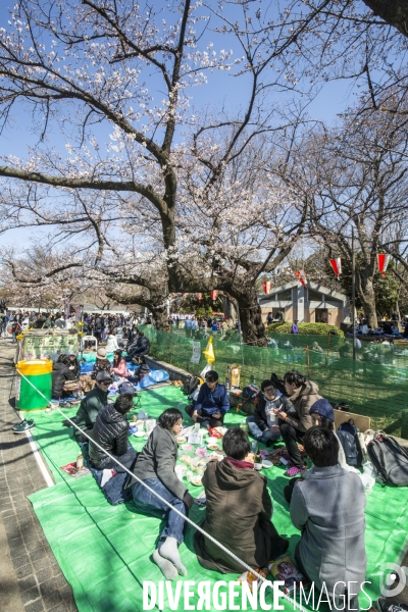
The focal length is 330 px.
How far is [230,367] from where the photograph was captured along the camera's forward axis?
8.15 m

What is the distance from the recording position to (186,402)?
26.9ft

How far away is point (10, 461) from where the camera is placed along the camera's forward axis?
5.21m

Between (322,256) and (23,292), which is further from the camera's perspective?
(322,256)

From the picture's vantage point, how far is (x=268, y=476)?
455 centimetres

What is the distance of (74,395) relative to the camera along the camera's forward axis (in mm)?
8688

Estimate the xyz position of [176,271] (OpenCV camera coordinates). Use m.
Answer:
(-0.67, -0.85, 8.30)

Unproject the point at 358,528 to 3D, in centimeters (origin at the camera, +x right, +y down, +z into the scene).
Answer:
(111, 160, 240)

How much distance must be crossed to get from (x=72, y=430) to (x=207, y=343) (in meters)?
4.15

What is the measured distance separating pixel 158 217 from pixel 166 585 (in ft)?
38.6

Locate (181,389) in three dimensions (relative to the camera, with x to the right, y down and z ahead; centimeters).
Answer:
(-64, 231, 926)

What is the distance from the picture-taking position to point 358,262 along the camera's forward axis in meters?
23.9

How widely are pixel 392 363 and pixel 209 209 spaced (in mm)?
7265

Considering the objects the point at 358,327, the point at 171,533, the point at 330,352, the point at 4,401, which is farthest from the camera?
the point at 358,327

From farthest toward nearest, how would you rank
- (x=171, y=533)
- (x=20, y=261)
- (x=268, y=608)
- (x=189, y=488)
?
(x=20, y=261), (x=189, y=488), (x=171, y=533), (x=268, y=608)

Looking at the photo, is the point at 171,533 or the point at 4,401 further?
the point at 4,401

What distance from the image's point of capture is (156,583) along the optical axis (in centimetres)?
276

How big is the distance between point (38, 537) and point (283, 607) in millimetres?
2458

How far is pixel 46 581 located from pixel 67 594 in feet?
0.86

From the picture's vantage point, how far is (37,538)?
340 centimetres

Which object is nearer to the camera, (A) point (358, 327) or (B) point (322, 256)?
(A) point (358, 327)

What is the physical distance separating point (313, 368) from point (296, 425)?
2383 millimetres

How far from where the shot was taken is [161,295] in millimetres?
16547
